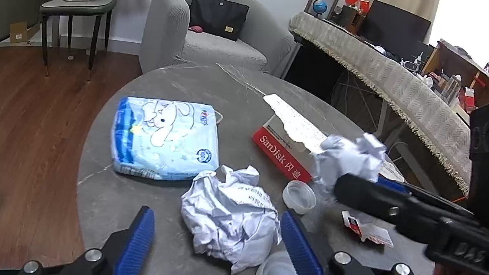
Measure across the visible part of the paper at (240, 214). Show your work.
Real span: about 4.8 cm
Edges: (191, 232), (272, 203)
Span in pixels = sqrt((272 - 191)^2 + (232 - 203)^2) = 86 px
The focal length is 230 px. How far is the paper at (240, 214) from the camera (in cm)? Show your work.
Depth = focal length * real span / span in pixels = 230 * 4.8 / 86 = 12.8 cm
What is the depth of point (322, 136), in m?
0.18
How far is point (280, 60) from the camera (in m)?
1.12
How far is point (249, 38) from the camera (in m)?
1.21
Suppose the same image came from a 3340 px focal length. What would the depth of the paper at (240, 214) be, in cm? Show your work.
Depth = focal length * real span / span in pixels = 3340 * 4.8 / 86 = 186.4 cm
